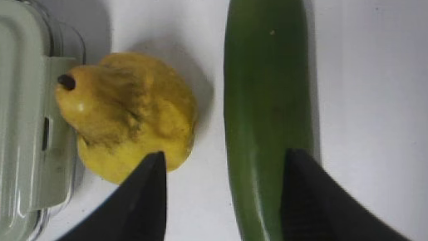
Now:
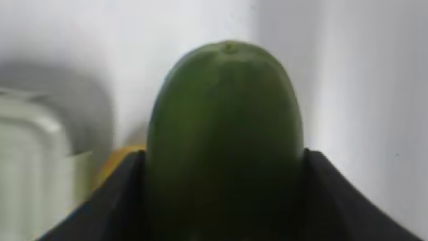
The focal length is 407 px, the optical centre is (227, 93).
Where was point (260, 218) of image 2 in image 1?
moved
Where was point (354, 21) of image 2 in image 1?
out of view
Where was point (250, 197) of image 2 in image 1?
moved
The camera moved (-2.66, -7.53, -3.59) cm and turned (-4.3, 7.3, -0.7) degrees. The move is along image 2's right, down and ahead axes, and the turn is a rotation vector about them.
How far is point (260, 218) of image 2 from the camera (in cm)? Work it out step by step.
Match in image 1: it moved, so can't triangulate
Depth by eye ≈ 9.7 cm
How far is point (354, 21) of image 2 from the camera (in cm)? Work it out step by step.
Match in image 1: out of view, so can't triangulate
Depth by eye ≈ 25.7 cm
